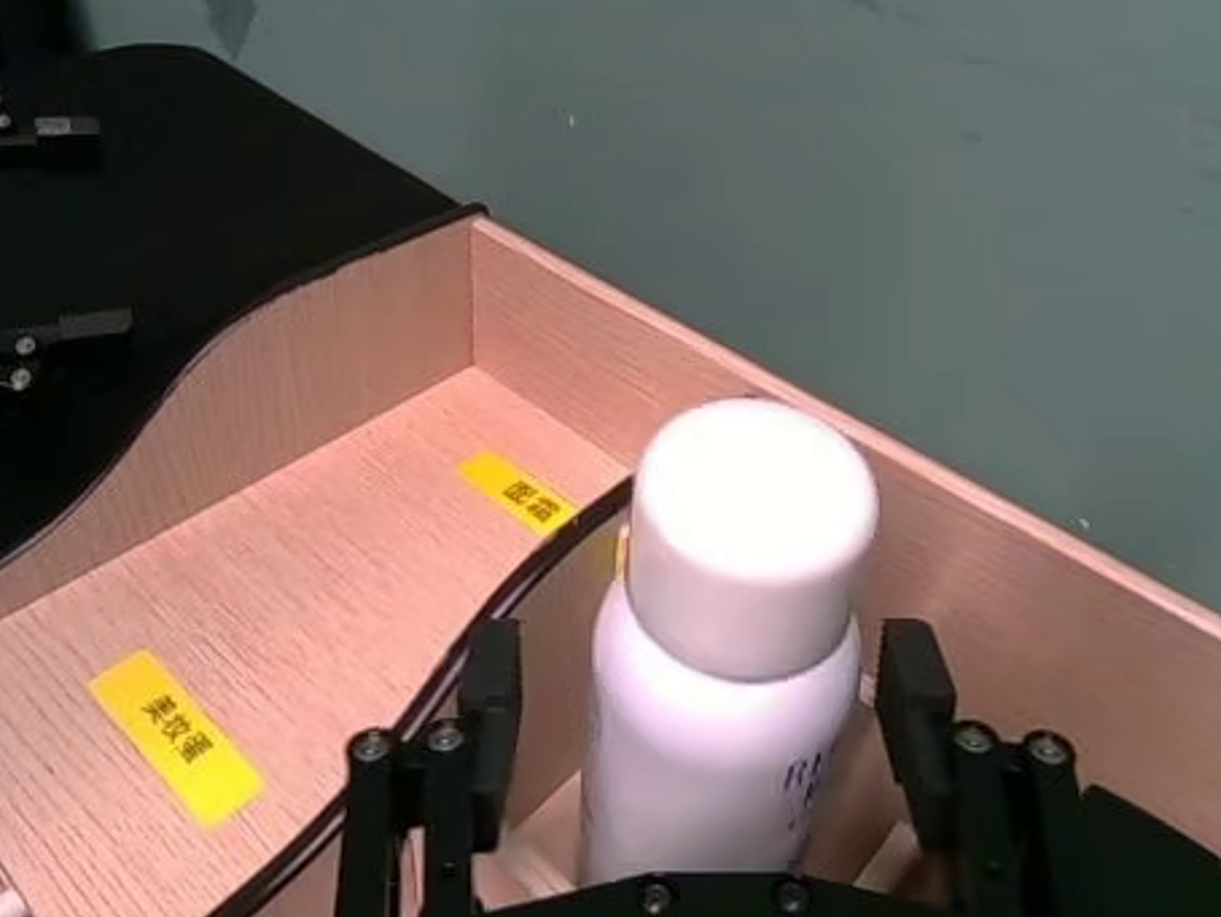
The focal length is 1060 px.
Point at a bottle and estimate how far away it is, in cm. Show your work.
Position in the image: (727, 646)
Opposite edges: (596, 633), (858, 662)
Apparent size = sqrt((858 - 596)**2 + (662 - 633)**2) = 264 px
Real size ~ 4.0 cm
Distance from the camera = focal length * real size / apparent size = 1060 * 4.0 / 264 = 16.1 cm
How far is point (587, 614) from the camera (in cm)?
23.4
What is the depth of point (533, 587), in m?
0.212
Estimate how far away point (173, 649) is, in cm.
24.4
